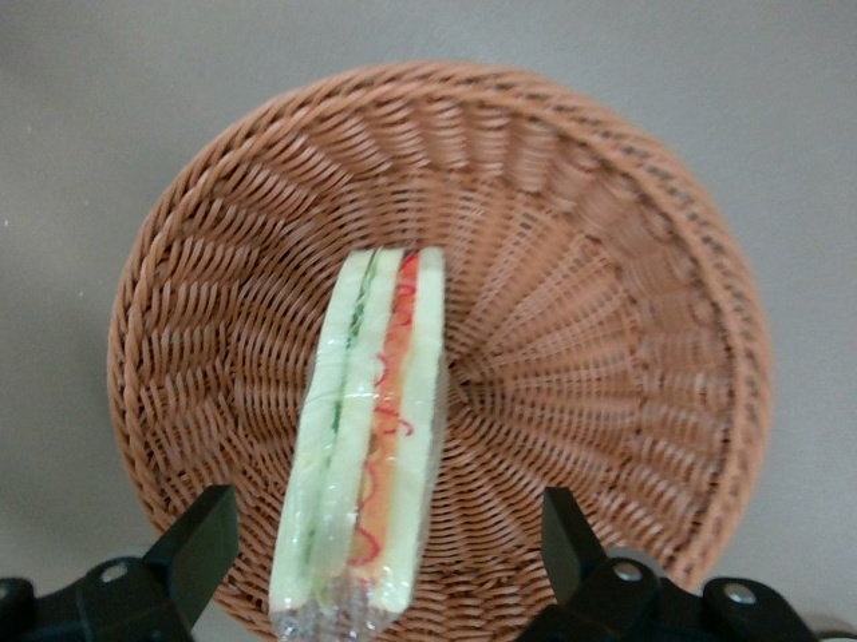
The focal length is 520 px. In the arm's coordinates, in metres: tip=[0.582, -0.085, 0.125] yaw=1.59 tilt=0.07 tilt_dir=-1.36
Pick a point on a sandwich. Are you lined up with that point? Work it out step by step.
Sandwich: at (364, 435)
Spot straight below the gripper: (402, 463)
Error right in the picture ≈ -0.015 m
Error up in the picture ≈ 0.008 m
Picture right, in the arm's axes = (cos(yaw), sin(yaw)) = (cos(1.59), sin(1.59)) = (-0.019, 1.000)
Picture up, in the arm's axes = (-sin(yaw), cos(yaw)) = (-1.000, -0.019)
Move = error right × picture right + error up × picture up = -0.015 × (-0.019, 1.000) + 0.008 × (-1.000, -0.019) = (-0.008, -0.015) m
New position = tip + move = (0.582, -0.085) + (-0.008, -0.015) = (0.574, -0.100) m
Length of the move = √((-0.008)² + (-0.015)²) = 0.017 m
Lined up (within 0.02 m)? 0.017 < 0.02, so yes
